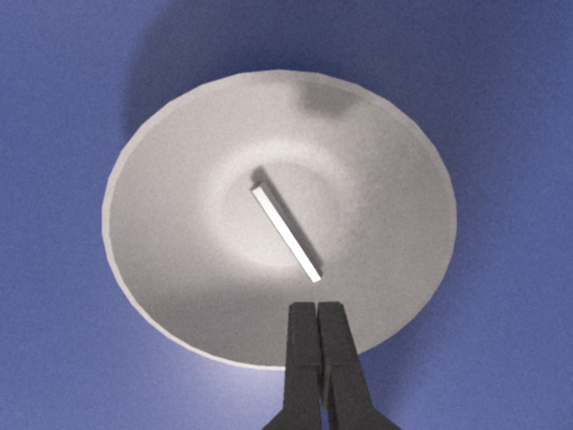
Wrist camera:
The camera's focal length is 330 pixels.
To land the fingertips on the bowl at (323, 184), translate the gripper 0.01 m right, 0.01 m up and 0.08 m forward.
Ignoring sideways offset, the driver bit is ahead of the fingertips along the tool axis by 0.07 m.
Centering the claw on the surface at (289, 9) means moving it 0.01 m left and 0.09 m up.
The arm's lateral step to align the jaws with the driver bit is 0.01 m left.
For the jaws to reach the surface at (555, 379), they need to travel 0.21 m right, 0.16 m down and 0.08 m forward.
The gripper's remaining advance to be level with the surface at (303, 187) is 0.08 m.
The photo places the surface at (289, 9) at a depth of 0.14 m.
